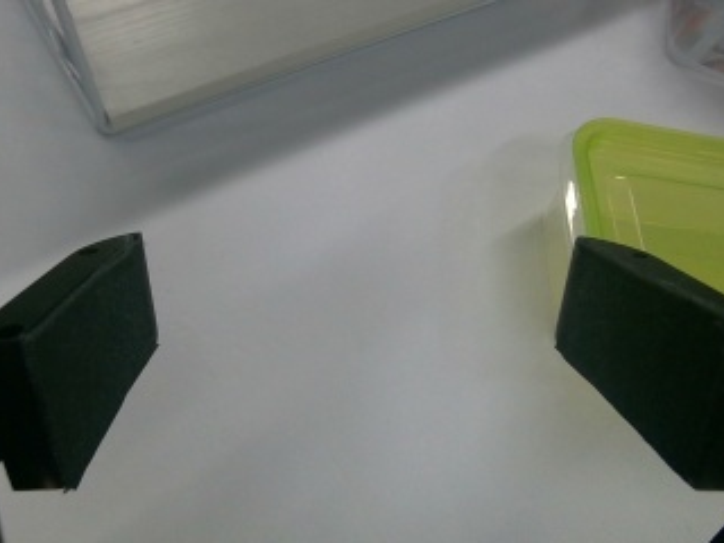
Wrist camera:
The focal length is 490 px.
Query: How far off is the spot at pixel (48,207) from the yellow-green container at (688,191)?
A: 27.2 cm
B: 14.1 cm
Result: A: 27.2 cm
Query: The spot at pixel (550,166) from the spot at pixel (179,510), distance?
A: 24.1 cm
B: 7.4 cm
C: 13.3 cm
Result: A: 24.1 cm
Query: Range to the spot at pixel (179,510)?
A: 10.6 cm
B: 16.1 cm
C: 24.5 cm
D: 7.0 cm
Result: B: 16.1 cm
